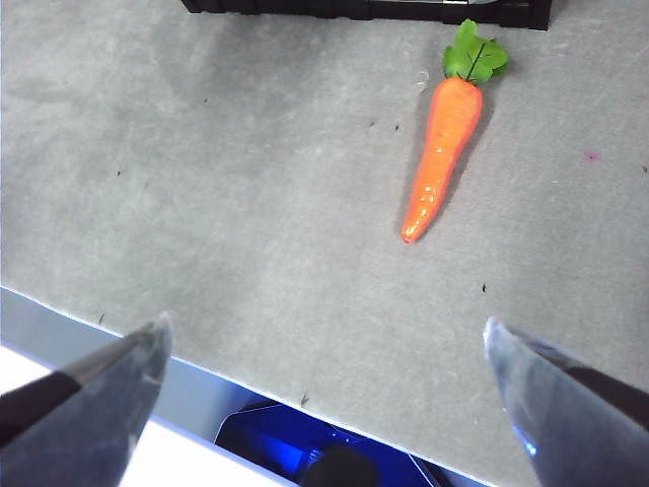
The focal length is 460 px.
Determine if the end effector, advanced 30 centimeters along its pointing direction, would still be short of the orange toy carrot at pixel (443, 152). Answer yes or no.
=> No
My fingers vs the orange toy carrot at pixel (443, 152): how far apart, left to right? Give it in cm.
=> right: 8.9
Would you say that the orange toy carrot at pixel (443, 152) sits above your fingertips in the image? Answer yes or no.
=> Yes
